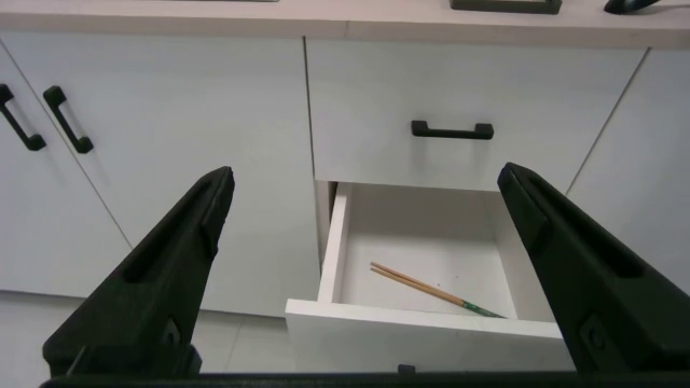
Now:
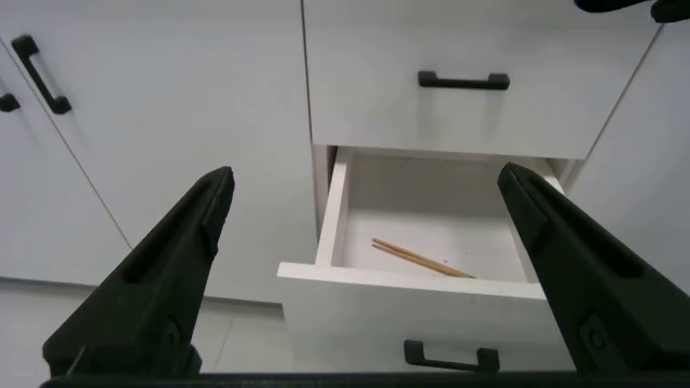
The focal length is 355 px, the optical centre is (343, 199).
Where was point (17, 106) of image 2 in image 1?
[44, 145]
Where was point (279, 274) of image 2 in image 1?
[287, 310]
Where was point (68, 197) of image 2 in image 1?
[87, 223]
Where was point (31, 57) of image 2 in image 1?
[60, 106]
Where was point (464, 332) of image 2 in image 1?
[451, 359]
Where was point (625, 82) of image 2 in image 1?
[599, 132]
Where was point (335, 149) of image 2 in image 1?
[336, 184]
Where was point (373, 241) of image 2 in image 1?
[372, 265]
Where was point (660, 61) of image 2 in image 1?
[628, 116]
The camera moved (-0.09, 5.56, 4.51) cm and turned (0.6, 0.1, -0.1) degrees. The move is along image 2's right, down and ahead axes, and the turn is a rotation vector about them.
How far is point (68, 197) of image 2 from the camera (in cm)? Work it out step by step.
Match in image 1: (87, 223)
Lens distortion: small
Corrected for the turn = (87, 223) rotated by (-0.6, -0.1, 0.1) degrees = (86, 226)
Parallax in y = 226 - 197 = 29 px
Pixels from centre = 226 - 199 = 27 px
Depth = (focal length * move down - pixels from centre * move ahead) / parallax = (355 * 5.56 - 27 * 4.51) / 29 = (1973.8 - 121.77) / 29 = 1852.03 / 29 = 63.9 cm
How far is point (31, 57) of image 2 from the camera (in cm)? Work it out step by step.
Match in image 1: (60, 106)
Lens distortion: small
Corrected for the turn = (60, 106) rotated by (-0.6, -0.1, 0.1) degrees = (60, 109)
Parallax in y = 109 - 57 = 52 px
Pixels from centre = 109 - 199 = -90 px
Depth = (focal length * move down - pixels from centre * move ahead) / parallax = (355 * 5.56 - (-90) * 4.51) / 52 = (1973.8 - (-405.9)) / 52 = 2379.7 / 52 = 45.8 cm
